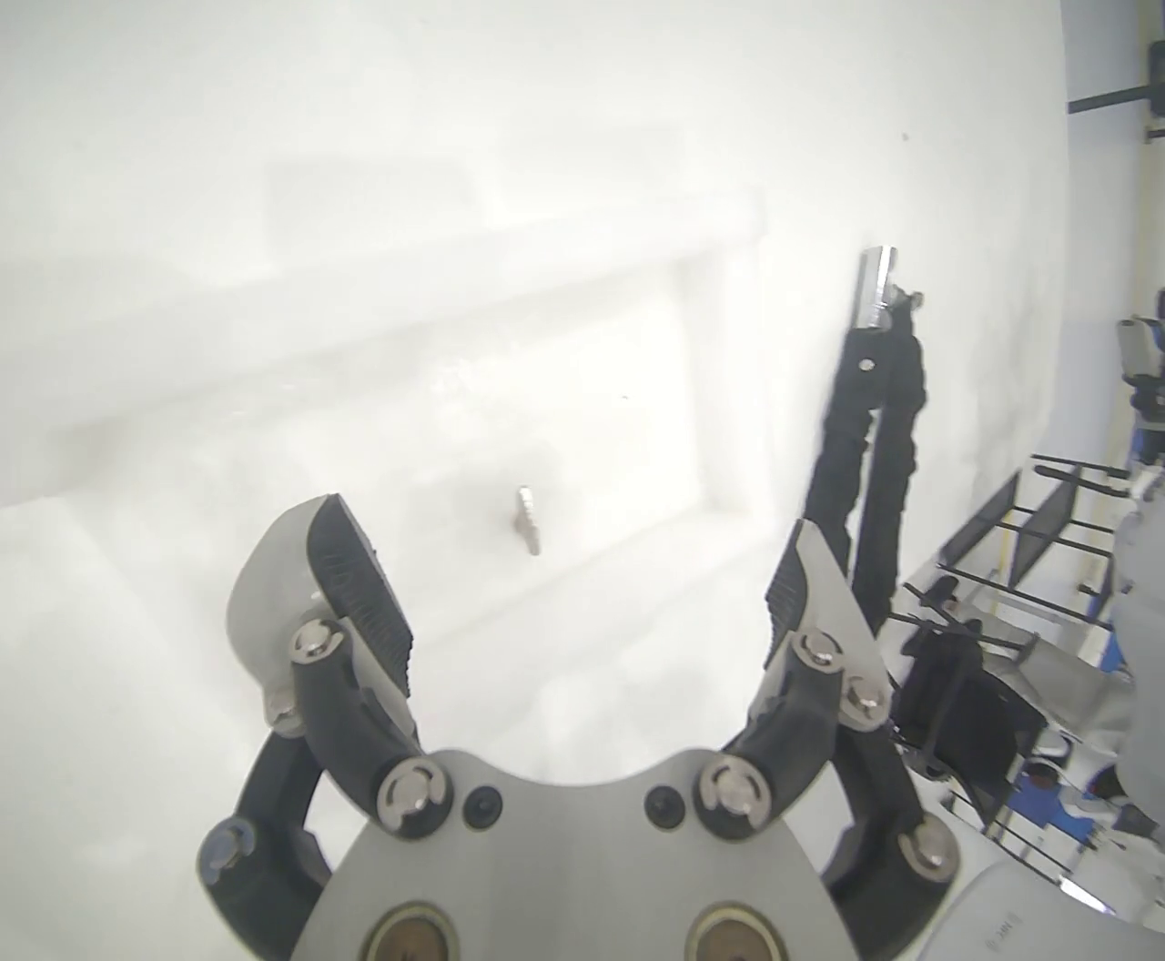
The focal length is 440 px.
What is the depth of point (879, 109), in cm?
24.2
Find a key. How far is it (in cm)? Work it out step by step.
Position in the image: (528, 519)
Edges: (518, 488), (531, 554)
Size in pixels = √((531 - 518)² + (554 - 488)²) = 67 px
True size ≈ 3.0 cm
Depth = focal length · true size / size in pixels = 440 · 3.0 / 67 = 19.7 cm
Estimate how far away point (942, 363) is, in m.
0.35
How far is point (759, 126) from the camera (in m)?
0.21
